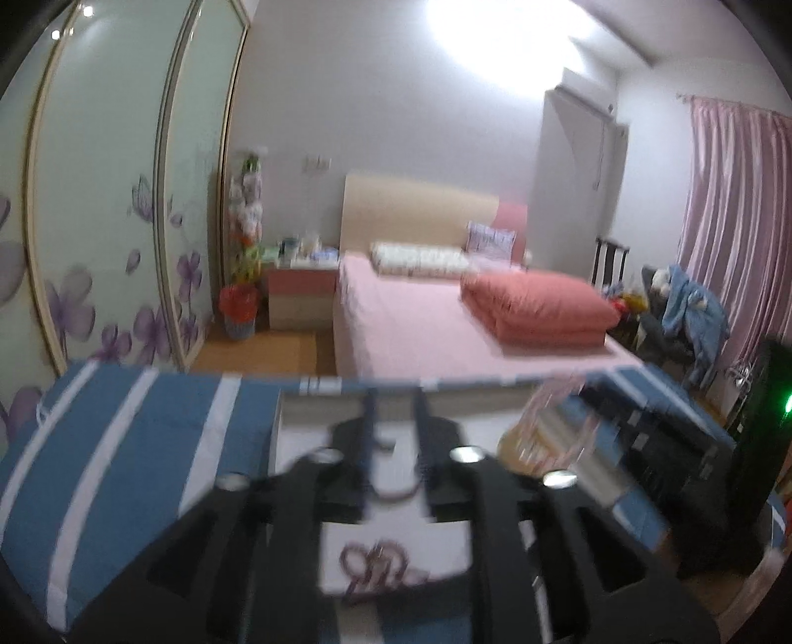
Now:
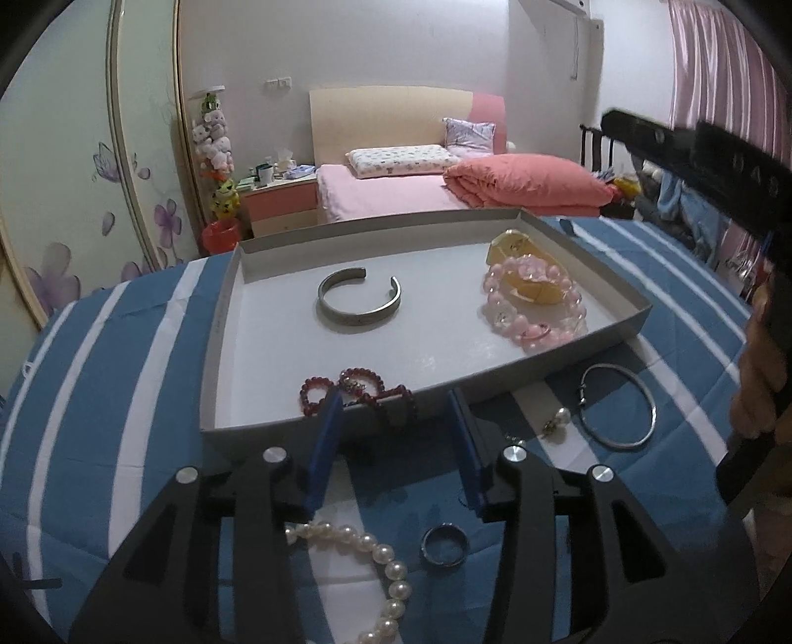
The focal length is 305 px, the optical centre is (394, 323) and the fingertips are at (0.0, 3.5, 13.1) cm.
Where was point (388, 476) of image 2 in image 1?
[406, 617]
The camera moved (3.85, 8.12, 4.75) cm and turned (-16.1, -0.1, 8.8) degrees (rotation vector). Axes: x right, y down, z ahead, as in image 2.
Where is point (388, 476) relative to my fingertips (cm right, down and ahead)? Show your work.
Match in image 1: (406, 617)
Lens distortion: too large to triangulate
Depth by eye ≈ 13.6 cm
Right of the camera ≈ -0.3 cm
Down from the camera ≈ 7.5 cm
From the fingertips = (right, down, depth) − fingertips = (-0.3, 7.5, 13.6) − (0.0, 3.5, 13.1) = (-0.3, 4.0, 0.5) cm
Between the fingers? no
